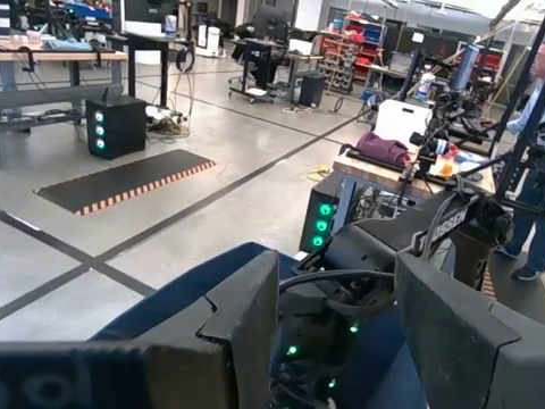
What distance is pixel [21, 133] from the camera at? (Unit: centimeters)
The depth is 384.0 centimeters.

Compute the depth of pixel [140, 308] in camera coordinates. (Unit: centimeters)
The depth is 41.4 centimeters.

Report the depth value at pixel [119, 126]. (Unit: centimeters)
It's about 362.0 centimeters away.

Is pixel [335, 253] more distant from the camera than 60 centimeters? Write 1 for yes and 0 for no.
0

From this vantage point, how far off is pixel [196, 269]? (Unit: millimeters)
Somewhere near 482 millimeters.

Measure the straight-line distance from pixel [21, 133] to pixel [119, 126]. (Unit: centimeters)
104.6 centimeters

